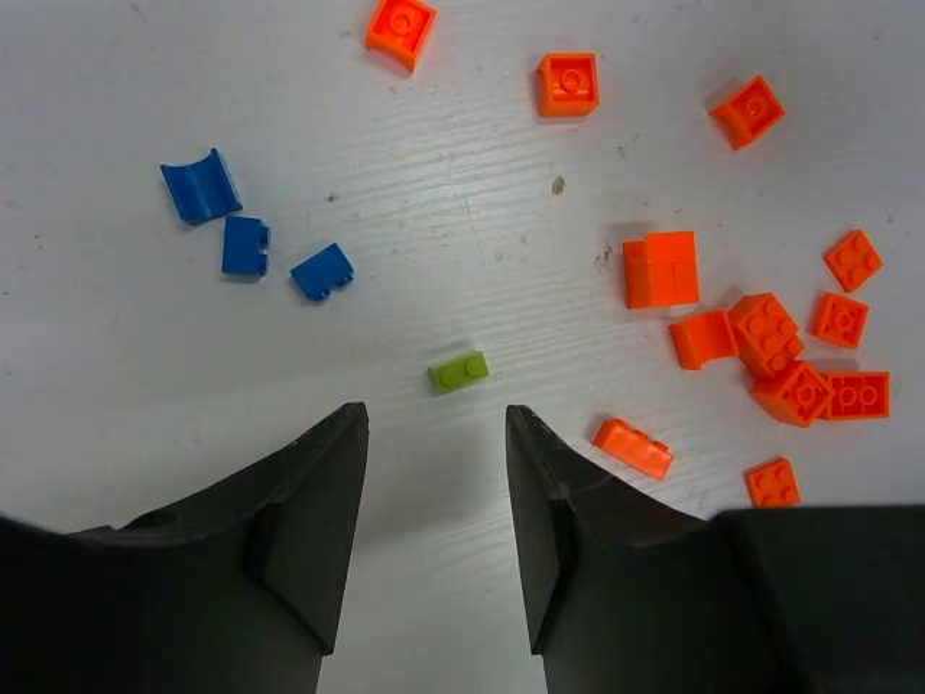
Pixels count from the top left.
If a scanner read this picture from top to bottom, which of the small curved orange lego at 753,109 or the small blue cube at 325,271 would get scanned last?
the small blue cube
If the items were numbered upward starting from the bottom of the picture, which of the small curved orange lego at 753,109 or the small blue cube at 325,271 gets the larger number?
the small curved orange lego
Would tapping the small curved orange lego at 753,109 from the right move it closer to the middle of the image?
yes
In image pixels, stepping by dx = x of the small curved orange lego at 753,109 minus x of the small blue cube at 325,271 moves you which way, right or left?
right
